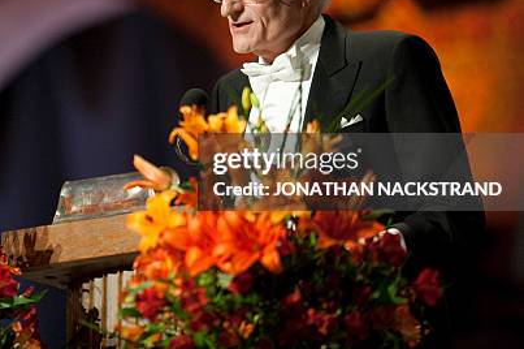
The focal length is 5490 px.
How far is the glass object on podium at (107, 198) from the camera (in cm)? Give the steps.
Opposite edges: (56, 204), (151, 191)
Physical size parallel to the image plane: about 14.3 cm
Size in the image = sqrt((151 - 56)^2 + (204 - 191)^2) = 96 px
Distance from the camera = focal length * physical size / size in the image = 5490 * 14.3 / 96 = 817.8 cm
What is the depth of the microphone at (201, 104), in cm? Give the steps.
Opposite edges: (198, 88), (183, 162)
Physical size parallel to the image plane: about 11.2 cm
Size in the image = sqrt((198 - 183)^2 + (162 - 88)^2) = 76 px
Distance from the camera = focal length * physical size / size in the image = 5490 * 11.2 / 76 = 809.1 cm
